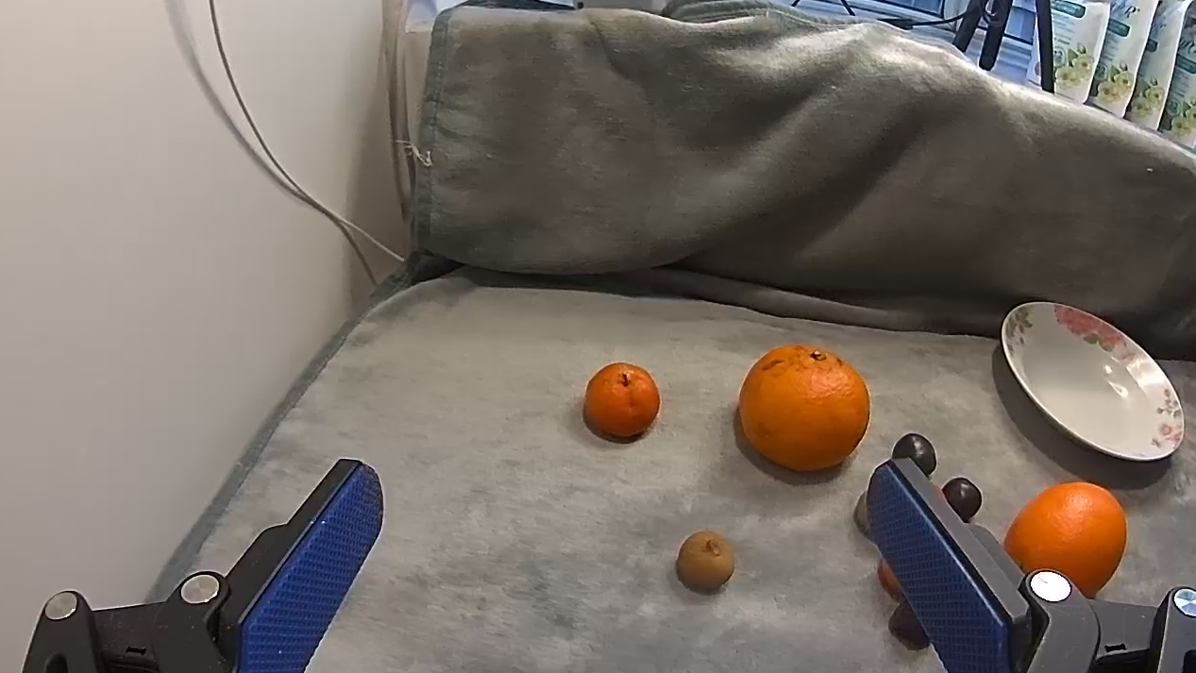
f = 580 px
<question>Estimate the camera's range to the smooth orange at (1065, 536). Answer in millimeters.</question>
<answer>Somewhere near 198 mm.</answer>
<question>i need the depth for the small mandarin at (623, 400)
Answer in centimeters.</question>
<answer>Roughly 31 cm.</answer>
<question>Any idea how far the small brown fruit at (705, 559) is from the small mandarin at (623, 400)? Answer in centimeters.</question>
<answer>~10 cm</answer>
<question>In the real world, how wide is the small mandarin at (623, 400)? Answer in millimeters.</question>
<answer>Looks like 42 mm.</answer>
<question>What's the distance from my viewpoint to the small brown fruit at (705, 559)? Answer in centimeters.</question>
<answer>Roughly 24 cm from the viewpoint.</answer>
